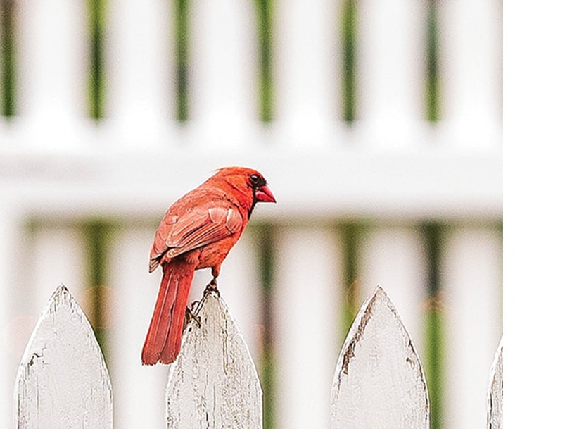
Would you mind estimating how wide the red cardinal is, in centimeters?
6.4 centimeters
